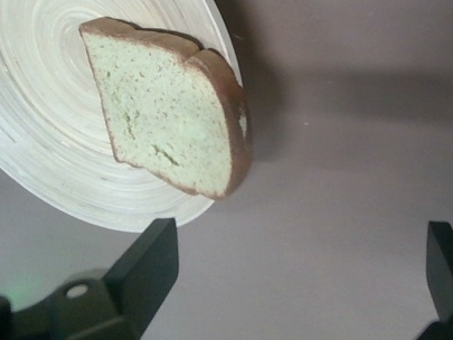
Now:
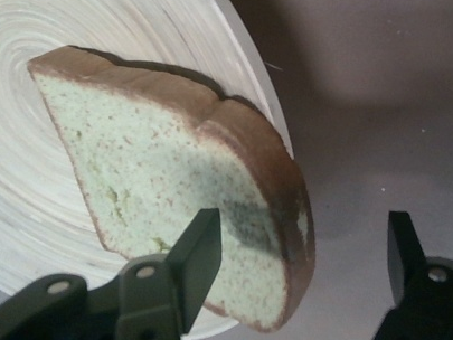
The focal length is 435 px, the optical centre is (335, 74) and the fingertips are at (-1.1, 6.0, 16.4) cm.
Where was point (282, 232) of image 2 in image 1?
[230, 124]
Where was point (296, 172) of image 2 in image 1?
[241, 93]
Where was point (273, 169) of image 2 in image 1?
[227, 87]
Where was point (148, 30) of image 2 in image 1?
[159, 8]
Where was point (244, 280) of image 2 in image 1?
[208, 163]
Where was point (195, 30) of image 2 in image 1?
[188, 8]
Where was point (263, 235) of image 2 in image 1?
[219, 128]
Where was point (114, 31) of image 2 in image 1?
[137, 8]
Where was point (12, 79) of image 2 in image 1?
[62, 39]
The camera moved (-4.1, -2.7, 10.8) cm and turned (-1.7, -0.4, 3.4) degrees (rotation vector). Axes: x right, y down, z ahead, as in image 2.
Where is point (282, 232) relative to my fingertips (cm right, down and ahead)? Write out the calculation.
Same point in image 1: (230, 124)
Lens distortion: small
Corrected for the turn = (230, 124) rotated by (1.7, 0.4, -3.4) degrees = (236, 117)
Shift in y = 117 − 232 = -115 px
Pixels from centre = 117 − 74 = 43 px
Depth = (focal length × move down − pixels from centre × move ahead) ÷ shift = (435 × (-2.7) − 43 × 10.8) ÷ (-115) = (-1174.5 − 464.4) ÷ (-115) = -1638.9 ÷ (-115) = 14.3 cm
Right of the camera = (x − centre x) × depth ÷ focal length = (282 − 335) × 14.3 ÷ 435 = -1.7 cm
Down from the camera = (y − centre y) × depth ÷ focal length = (232 − 74) × 14.3 ÷ 435 = 5.2 cm
From the fingertips = (right, down, depth) − fingertips = (-1.7, 5.2, 14.3) − (-1.1, 6.0, 16.4) = (-0.6, -0.8, -2.1) cm
Would the fingertips close on that exact spot? maybe
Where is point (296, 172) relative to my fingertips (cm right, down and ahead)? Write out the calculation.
Same point in image 1: (241, 93)
Lens distortion: small
Corrected for the turn = (241, 93) rotated by (1.7, 0.4, -3.4) degrees = (245, 86)
Shift in y = 86 − 172 = -86 px
Pixels from centre = 86 − 74 = 12 px
Depth = (focal length × move down − pixels from centre × move ahead) ÷ shift = (435 × (-2.7) − 12 × 10.8) ÷ (-86) = (-1174.5 − 129.6) ÷ (-86) = -1304.1 ÷ (-86) = 15.2 cm
Right of the camera = (x − centre x) × depth ÷ focal length = (296 − 335) × 15.2 ÷ 435 = -1.4 cm
Down from the camera = (y − centre y) × depth ÷ focal length = (172 − 74) × 15.2 ÷ 435 = 3.4 cm
From the fingertips = (right, down, depth) − fingertips = (-1.4, 3.4, 15.2) − (-1.1, 6.0, 16.4) = (-0.3, -2.6, -1.2) cm
Would the fingertips close on that exact spot? no
